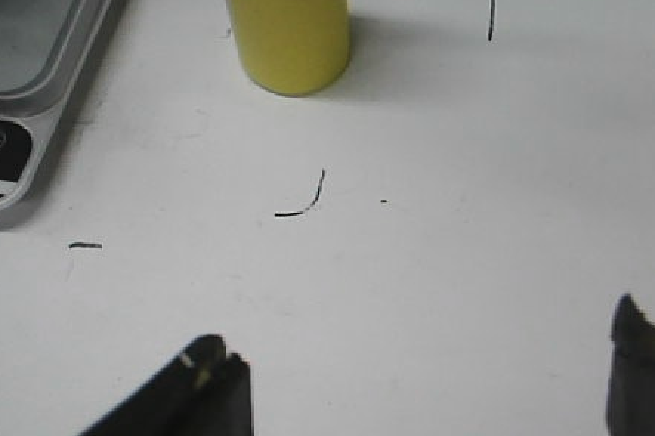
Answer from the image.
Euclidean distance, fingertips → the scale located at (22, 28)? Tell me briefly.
The gap between the jaw tips and the scale located at (22, 28) is about 35.0 centimetres.
